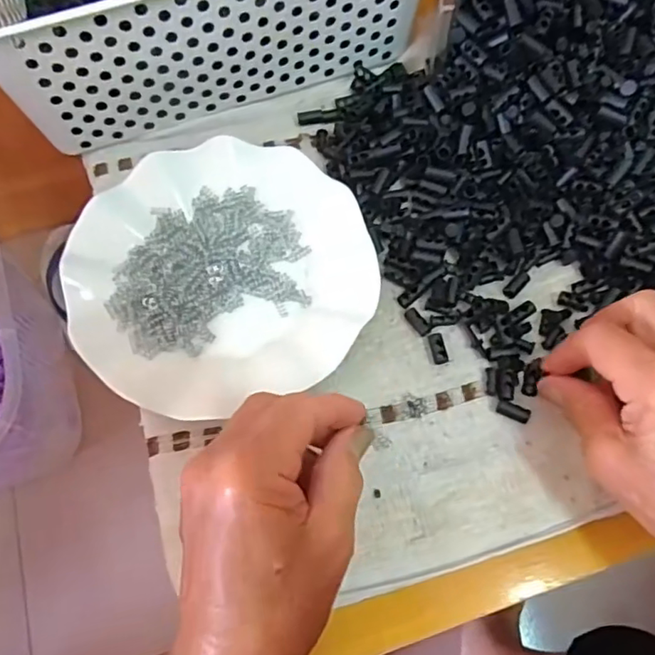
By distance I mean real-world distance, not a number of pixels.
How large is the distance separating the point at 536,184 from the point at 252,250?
0.620 ft

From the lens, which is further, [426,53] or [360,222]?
[426,53]

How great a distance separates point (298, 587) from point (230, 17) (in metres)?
0.312

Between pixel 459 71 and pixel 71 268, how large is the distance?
0.272 metres

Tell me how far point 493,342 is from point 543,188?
109mm

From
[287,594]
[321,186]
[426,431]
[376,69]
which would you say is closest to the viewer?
[287,594]

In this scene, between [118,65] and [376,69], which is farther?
[376,69]

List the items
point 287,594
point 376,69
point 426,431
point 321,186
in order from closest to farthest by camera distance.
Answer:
point 287,594 < point 426,431 < point 321,186 < point 376,69

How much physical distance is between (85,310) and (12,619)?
0.611 meters

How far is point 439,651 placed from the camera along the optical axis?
2.357 feet

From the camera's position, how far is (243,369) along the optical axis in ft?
1.068

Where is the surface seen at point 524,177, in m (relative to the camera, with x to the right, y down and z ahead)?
(0.128, -0.098, 0.358)

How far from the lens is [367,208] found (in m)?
0.367

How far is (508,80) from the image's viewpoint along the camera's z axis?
13.31 inches

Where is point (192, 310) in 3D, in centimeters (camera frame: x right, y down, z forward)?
(-8.3, -1.0, 33.8)

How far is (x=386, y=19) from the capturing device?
37.4 centimetres

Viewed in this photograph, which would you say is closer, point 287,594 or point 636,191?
point 287,594

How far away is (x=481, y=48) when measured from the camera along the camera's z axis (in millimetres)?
340

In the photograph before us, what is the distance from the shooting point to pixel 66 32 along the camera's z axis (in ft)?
0.984

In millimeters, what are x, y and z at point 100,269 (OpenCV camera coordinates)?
(-142, -36, 342)

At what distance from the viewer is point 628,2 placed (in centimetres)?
34.1

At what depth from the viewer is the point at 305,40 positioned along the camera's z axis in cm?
36.7

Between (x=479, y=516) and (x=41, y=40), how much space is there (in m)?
0.355
